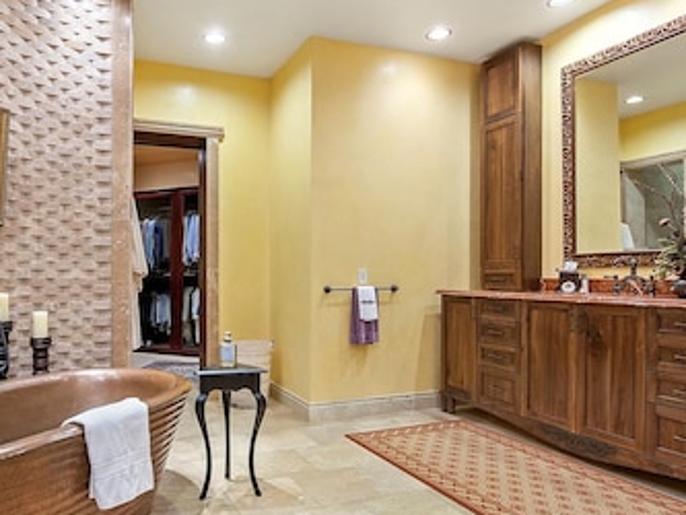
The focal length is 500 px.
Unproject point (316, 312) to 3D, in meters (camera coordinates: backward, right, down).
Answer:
(-3.88, -0.25, 0.43)

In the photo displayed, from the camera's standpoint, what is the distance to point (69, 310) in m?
2.85

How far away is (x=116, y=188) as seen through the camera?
3027 mm

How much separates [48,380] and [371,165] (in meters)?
2.84

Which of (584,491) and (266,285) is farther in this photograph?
(266,285)

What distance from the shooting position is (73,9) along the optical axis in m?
2.96

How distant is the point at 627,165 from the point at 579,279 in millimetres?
795

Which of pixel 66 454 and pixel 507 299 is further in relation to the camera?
pixel 507 299

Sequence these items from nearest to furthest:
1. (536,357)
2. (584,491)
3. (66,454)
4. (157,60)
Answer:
(66,454) < (584,491) < (536,357) < (157,60)

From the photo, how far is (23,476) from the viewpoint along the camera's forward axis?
1457mm

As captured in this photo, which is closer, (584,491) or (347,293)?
(584,491)

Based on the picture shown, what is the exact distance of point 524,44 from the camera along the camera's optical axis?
428cm

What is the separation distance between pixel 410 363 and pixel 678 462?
6.13 feet

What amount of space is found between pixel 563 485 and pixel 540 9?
3105 millimetres

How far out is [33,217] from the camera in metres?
2.74

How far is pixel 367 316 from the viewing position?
3948 millimetres

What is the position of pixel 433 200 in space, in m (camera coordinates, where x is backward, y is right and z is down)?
(-4.42, 0.69, -0.46)

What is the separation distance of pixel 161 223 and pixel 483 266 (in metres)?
4.08

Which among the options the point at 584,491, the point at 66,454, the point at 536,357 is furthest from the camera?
the point at 536,357

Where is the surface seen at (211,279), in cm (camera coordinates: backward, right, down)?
(-430, -121, 20)

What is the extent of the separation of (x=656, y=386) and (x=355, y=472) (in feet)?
5.35

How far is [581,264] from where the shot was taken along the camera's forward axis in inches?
154

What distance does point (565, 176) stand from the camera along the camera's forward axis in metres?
4.05
